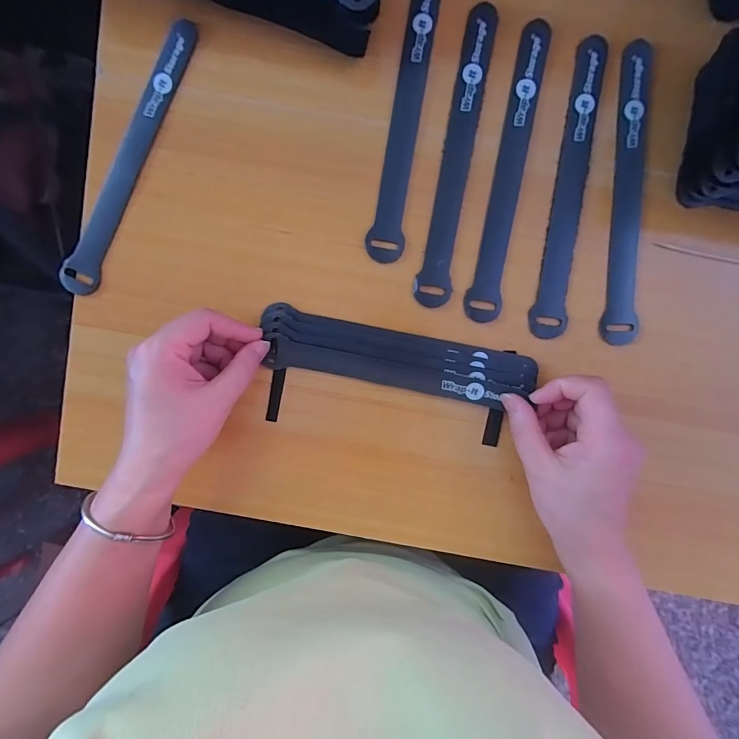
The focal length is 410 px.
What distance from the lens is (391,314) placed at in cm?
29.7

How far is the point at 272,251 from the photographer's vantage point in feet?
0.97

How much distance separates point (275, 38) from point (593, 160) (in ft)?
0.80

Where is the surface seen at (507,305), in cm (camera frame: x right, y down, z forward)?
(10.0, -4.6, 29.5)

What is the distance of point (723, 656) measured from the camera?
95.4cm

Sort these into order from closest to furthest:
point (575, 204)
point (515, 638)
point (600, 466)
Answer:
point (600, 466) < point (575, 204) < point (515, 638)

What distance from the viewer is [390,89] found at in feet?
0.95

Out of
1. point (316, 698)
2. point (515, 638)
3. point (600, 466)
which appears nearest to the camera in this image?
point (316, 698)

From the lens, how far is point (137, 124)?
29.1 cm

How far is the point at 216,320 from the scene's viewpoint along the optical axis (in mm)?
262

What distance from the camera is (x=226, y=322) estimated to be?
267 mm

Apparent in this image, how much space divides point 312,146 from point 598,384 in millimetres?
253

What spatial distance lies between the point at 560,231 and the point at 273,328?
0.713 ft

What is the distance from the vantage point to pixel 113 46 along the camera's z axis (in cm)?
29.5

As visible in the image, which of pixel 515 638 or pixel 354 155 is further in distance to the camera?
pixel 515 638

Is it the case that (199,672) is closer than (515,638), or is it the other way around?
(199,672)

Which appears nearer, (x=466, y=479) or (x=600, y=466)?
(x=600, y=466)

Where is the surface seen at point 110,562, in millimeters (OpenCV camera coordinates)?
(-155, 115, 243)

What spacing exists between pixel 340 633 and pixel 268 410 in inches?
6.19

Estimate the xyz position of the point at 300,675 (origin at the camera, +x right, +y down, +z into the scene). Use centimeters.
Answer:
(-2.9, 13.0, 17.3)

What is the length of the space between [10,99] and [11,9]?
0.37 metres

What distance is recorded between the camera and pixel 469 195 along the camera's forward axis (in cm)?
28.9

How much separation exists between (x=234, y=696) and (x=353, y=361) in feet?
0.65
